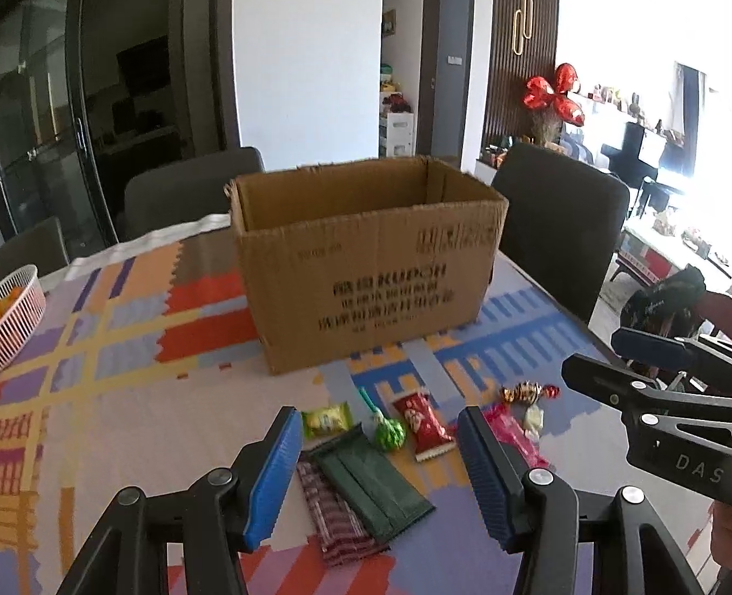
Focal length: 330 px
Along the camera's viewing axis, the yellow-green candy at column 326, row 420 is 10.0 in out.
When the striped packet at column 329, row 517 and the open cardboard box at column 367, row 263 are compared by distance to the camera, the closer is the striped packet.
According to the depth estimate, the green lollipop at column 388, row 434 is 9.2 in from the camera.
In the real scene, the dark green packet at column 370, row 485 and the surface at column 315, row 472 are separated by 1.7 in, point to point.
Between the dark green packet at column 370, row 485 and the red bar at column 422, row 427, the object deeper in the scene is the red bar.
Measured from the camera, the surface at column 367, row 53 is 44.2 in away.
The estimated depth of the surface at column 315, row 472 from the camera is 8.7 in.
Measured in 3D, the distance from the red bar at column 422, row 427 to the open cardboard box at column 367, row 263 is 5.3 in.
